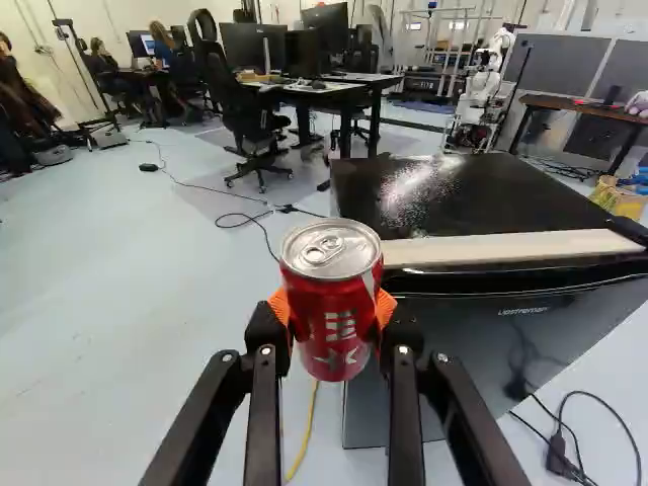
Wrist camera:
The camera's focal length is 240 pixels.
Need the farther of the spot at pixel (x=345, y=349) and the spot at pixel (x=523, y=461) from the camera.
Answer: the spot at pixel (x=523, y=461)
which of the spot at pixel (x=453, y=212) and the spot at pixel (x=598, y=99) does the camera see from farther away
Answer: the spot at pixel (x=598, y=99)
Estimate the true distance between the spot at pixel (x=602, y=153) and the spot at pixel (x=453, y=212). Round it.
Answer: 340 cm
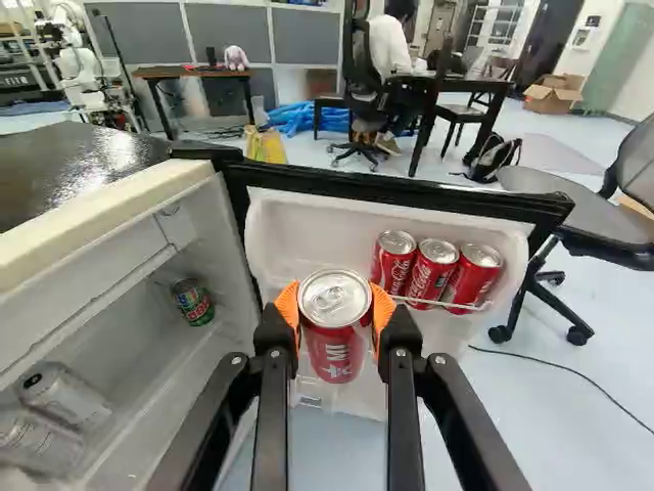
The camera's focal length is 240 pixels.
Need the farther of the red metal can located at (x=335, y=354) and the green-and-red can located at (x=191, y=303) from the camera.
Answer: the green-and-red can
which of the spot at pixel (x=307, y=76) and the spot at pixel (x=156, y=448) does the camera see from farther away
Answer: the spot at pixel (x=307, y=76)
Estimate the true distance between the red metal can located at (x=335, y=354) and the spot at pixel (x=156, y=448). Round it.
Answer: 55 cm
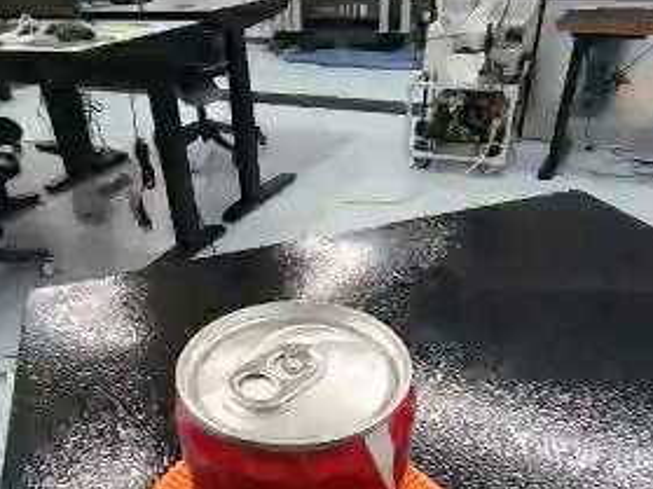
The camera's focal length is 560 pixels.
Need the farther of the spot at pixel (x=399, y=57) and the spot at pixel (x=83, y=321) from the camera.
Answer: the spot at pixel (x=399, y=57)
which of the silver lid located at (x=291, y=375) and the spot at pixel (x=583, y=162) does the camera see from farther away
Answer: the spot at pixel (x=583, y=162)
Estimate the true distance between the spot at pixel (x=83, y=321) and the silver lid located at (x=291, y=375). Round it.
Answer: 28 cm
